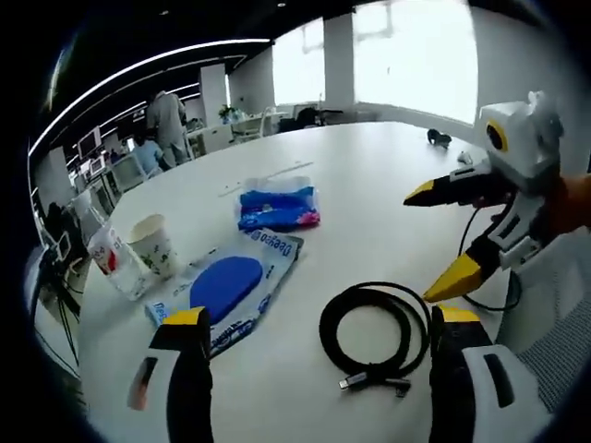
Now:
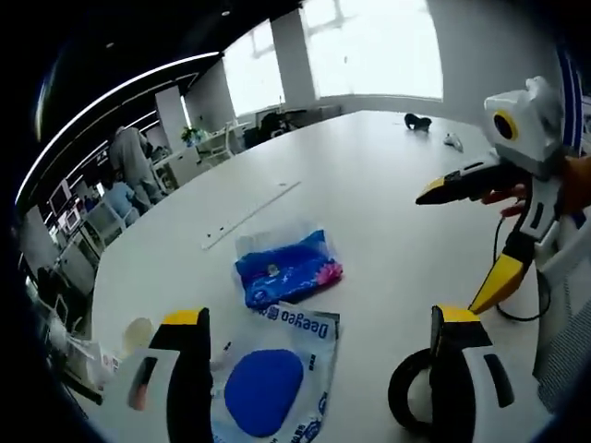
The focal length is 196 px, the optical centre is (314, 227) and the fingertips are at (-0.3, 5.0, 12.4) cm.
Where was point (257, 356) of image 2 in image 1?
[231, 260]
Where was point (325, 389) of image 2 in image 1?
[270, 292]
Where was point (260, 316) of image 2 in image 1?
[246, 235]
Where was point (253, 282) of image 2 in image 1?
[249, 213]
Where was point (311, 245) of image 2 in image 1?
[301, 196]
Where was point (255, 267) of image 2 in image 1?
[254, 203]
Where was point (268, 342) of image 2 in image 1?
[244, 253]
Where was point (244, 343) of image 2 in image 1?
[225, 251]
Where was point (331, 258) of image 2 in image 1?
[313, 208]
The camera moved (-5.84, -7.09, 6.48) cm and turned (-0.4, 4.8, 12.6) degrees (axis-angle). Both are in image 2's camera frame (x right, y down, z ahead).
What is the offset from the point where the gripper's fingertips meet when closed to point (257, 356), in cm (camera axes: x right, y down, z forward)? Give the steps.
Same point in image 1: (231, 260)
Lens distortion: too large to triangulate
Depth by eye ≈ 17.1 cm
Right of the camera ≈ -6.2 cm
Down from the camera ≈ 13.9 cm
From the fingertips = (right, down, depth) - fingertips = (-6.2, 13.9, 17.1) - (-0.3, 5.0, 12.4) = (-5.9, 8.9, 4.7) cm
Would closing now pinch that exact spot? no
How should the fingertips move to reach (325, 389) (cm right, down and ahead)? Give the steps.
Same point in image 1: (270, 292)
Lens distortion: too large to triangulate
Depth by eye ≈ 13.9 cm
Right of the camera ≈ 1.0 cm
Down from the camera ≈ 15.5 cm
From the fingertips = (right, down, depth) - fingertips = (1.0, 15.5, 13.9) - (-0.3, 5.0, 12.4) = (1.3, 10.5, 1.5) cm
Would closing now pinch that exact spot? no
